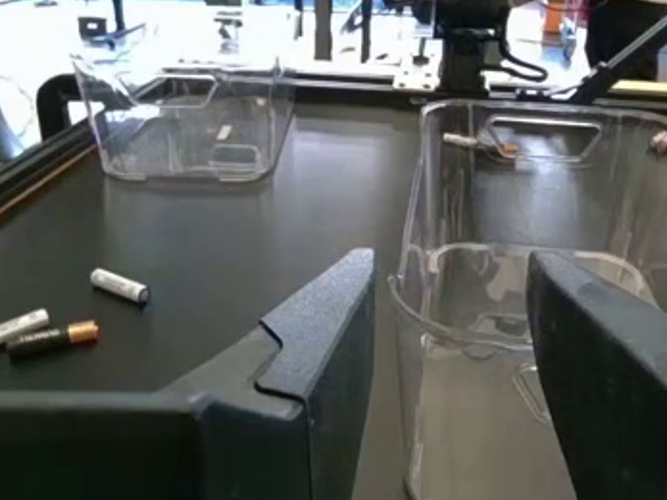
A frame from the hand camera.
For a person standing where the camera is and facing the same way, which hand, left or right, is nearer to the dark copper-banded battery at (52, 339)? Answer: Left
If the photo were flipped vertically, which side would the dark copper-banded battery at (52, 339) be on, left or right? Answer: Left
